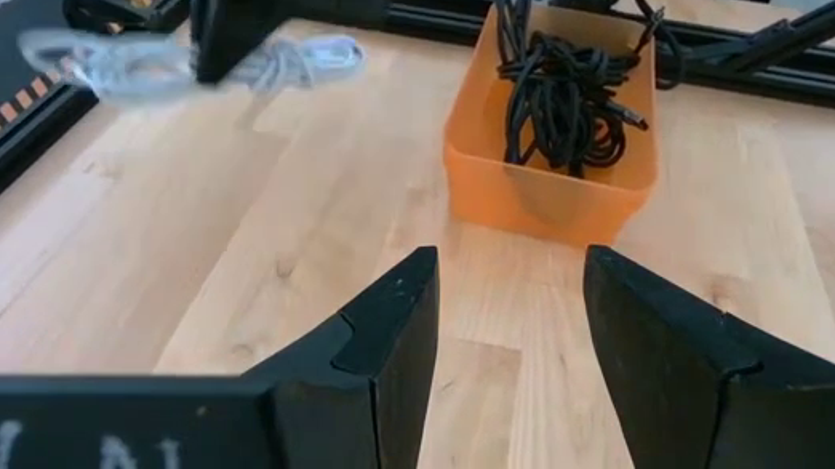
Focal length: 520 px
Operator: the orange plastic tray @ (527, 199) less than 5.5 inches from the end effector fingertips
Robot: No
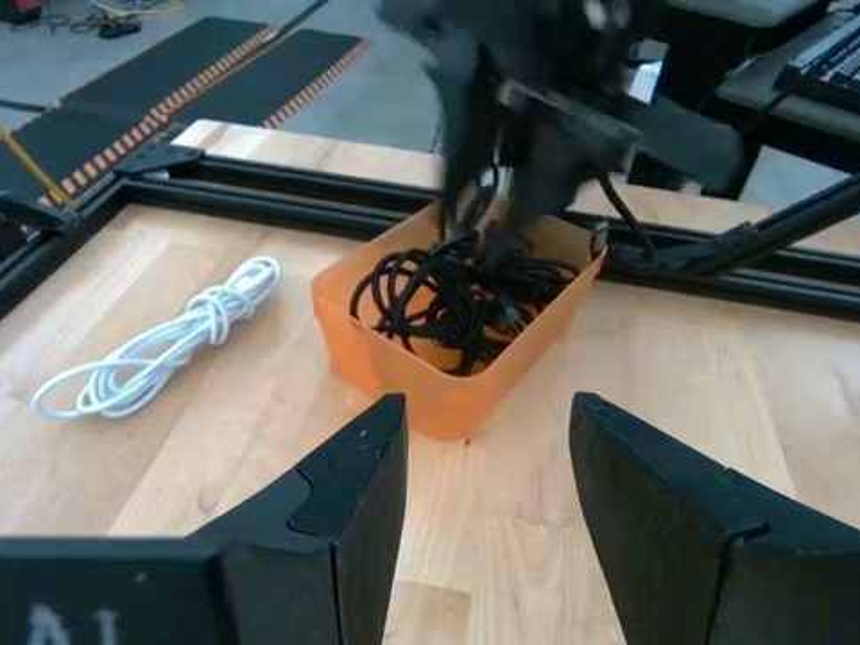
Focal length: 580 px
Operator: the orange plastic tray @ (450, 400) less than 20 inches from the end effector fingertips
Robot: Yes
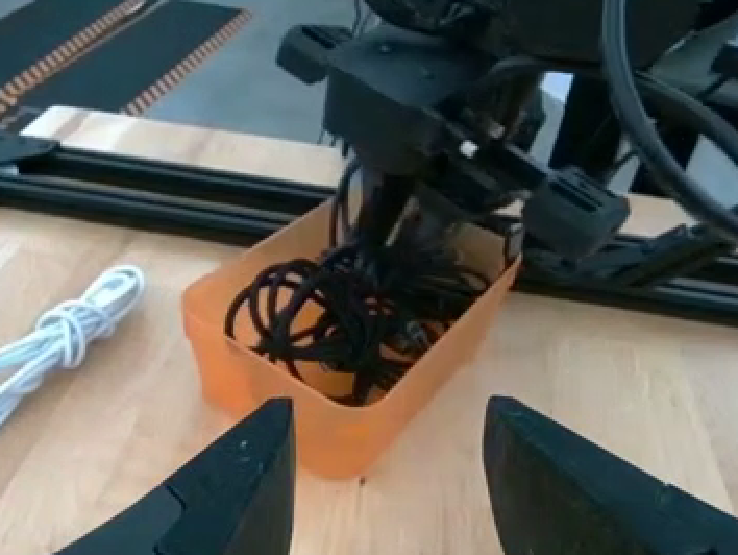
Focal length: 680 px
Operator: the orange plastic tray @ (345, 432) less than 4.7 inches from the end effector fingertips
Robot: No
